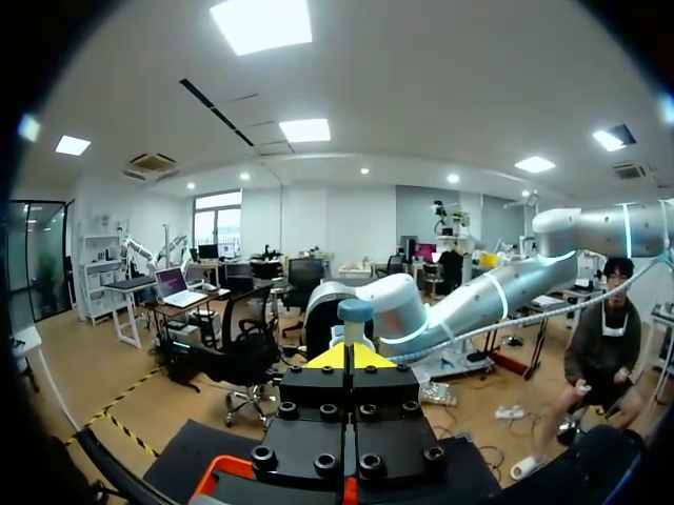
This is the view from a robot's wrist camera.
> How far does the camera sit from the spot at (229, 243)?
I'd estimate 15.9 ft.
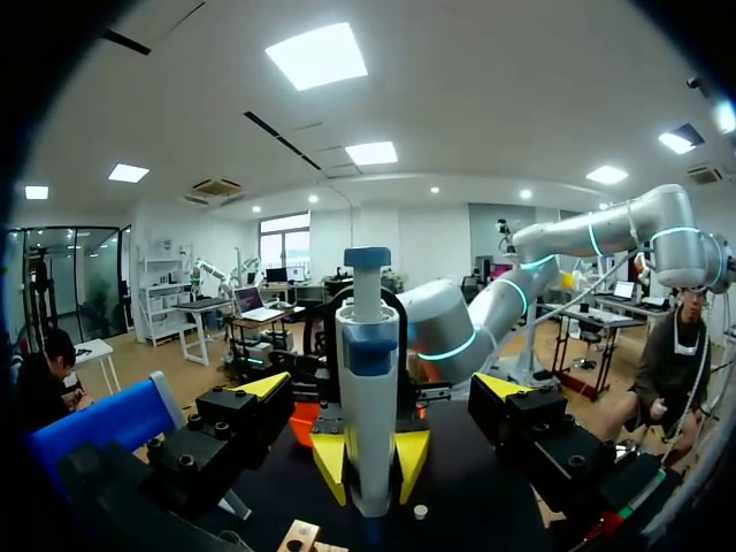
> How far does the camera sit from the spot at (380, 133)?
I'd estimate 7.7 ft.
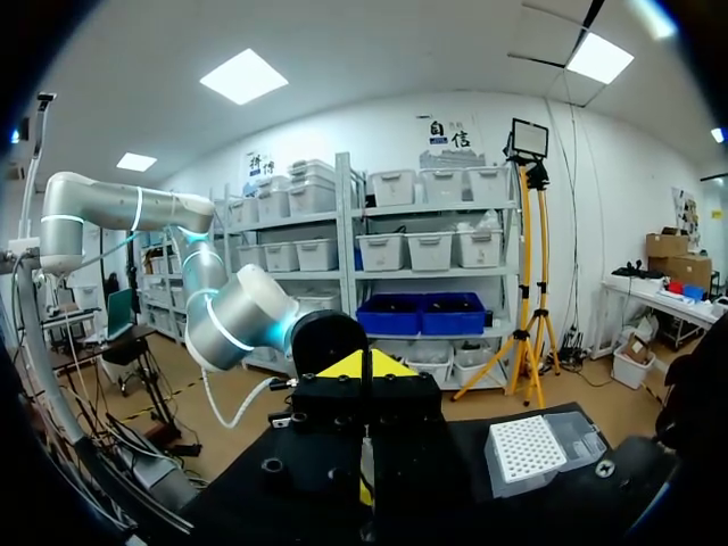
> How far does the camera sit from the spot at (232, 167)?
I'd estimate 8.2 ft.
